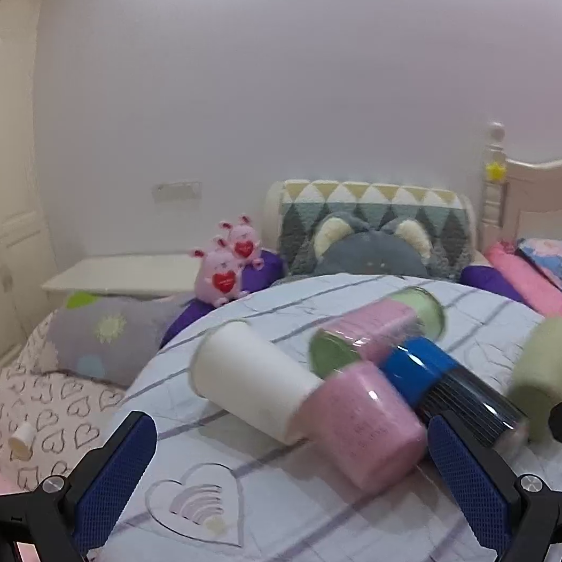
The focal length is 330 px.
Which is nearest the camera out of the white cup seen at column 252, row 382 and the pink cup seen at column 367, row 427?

the pink cup

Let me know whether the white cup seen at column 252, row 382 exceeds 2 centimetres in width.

yep

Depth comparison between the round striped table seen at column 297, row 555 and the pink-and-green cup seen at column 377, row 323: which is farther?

the pink-and-green cup

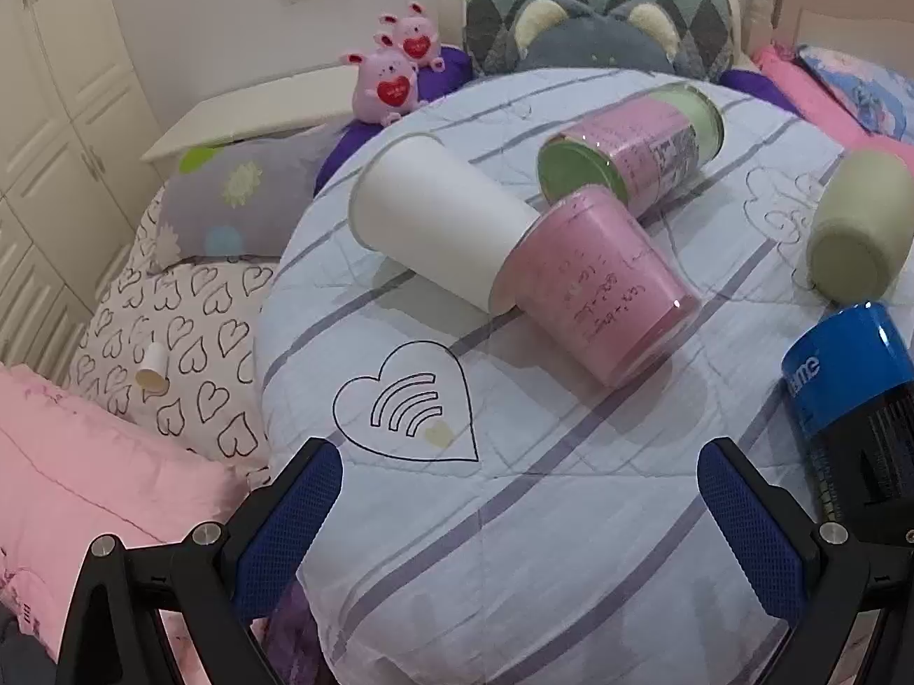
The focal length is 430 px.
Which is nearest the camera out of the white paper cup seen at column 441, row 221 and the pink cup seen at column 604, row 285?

the pink cup

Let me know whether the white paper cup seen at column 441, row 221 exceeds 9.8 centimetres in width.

nope

